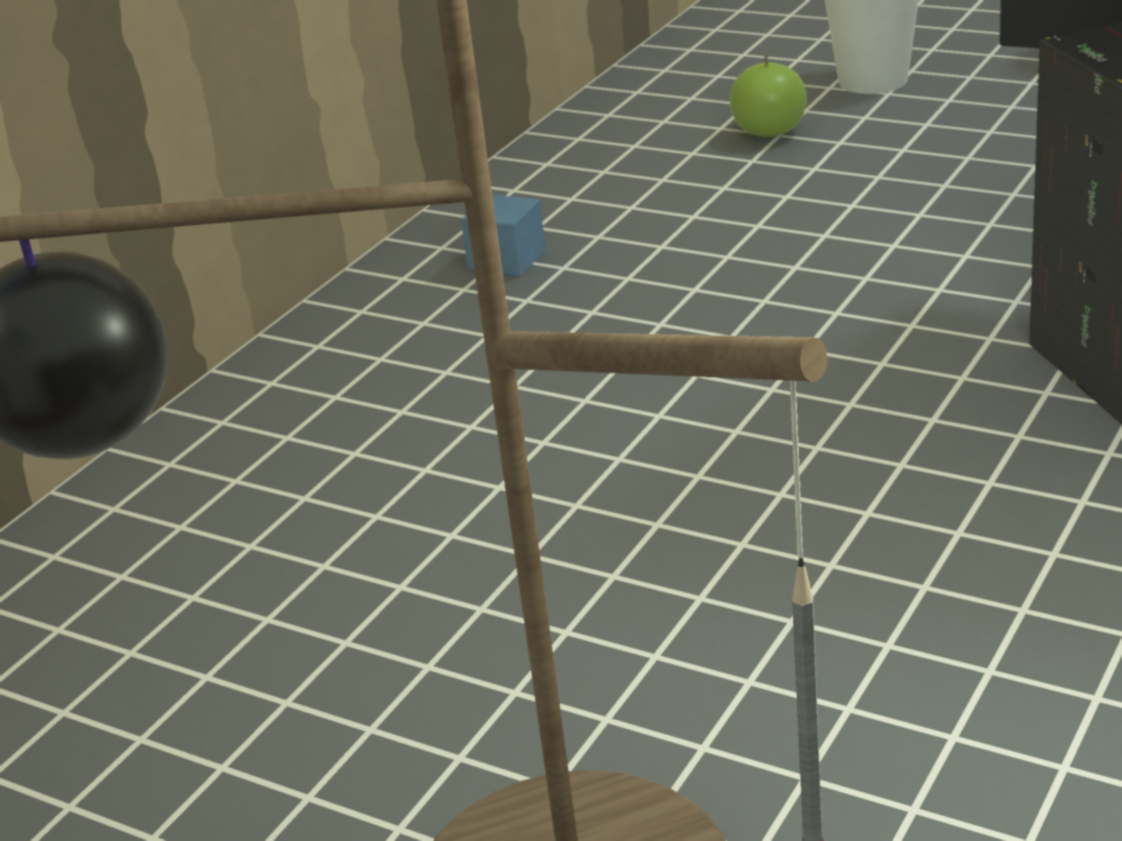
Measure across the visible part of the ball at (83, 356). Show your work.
Real span ≈ 6.4 cm
Endpoints: (83, 254), (83, 456)
Span in the image = 456 - 254 = 202 px
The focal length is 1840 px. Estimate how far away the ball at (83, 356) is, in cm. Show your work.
Depth = focal length × real span / span in the image = 1840 × 6.4 / 202 = 58.3 cm
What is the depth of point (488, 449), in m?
1.103
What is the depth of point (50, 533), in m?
1.074
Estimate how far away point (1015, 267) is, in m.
1.231
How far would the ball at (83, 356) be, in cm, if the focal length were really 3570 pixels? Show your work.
Depth = focal length × real span / span in the image = 3570 × 6.4 / 202 = 113.1 cm
